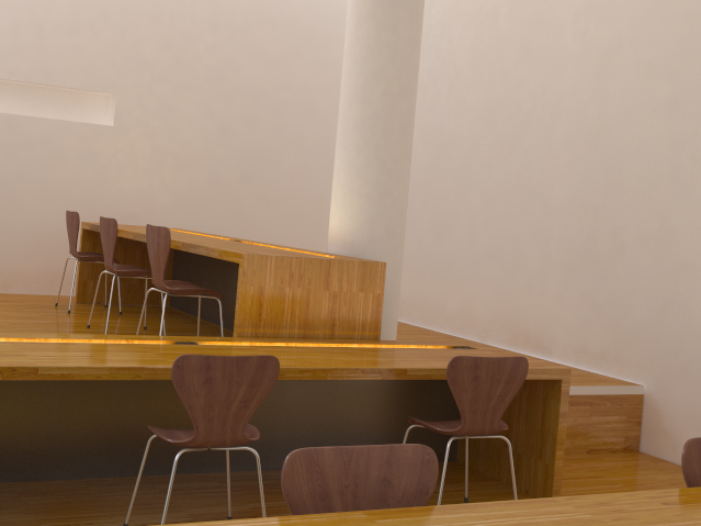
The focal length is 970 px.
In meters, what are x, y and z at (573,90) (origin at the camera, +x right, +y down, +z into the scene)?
(1.44, -1.11, 6.30)

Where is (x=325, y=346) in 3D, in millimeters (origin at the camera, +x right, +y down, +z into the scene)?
(-117, 380, 4478)

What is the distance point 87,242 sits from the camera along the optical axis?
720 centimetres

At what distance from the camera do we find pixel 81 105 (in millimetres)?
7801

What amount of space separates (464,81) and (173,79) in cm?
240

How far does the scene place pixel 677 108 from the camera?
554 cm

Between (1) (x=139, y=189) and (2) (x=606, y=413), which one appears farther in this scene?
(1) (x=139, y=189)

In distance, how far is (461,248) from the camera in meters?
7.30

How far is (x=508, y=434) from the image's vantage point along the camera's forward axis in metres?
4.67

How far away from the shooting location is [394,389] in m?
4.81

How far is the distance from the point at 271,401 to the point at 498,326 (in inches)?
109

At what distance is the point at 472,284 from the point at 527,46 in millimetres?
1745

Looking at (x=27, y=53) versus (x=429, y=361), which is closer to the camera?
(x=429, y=361)

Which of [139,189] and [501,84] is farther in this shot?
[139,189]

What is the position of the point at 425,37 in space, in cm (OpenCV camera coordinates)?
(61, -183, 787)

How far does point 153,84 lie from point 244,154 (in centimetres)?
98

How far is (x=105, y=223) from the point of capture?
5698mm

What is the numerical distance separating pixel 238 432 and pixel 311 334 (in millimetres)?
1308

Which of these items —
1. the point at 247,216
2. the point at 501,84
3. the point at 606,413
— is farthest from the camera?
the point at 247,216

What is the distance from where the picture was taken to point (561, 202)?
6.36 meters

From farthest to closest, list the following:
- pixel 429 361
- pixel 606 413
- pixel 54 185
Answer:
pixel 54 185
pixel 606 413
pixel 429 361

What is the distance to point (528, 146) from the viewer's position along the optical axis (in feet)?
21.9

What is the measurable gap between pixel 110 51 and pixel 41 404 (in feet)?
14.3
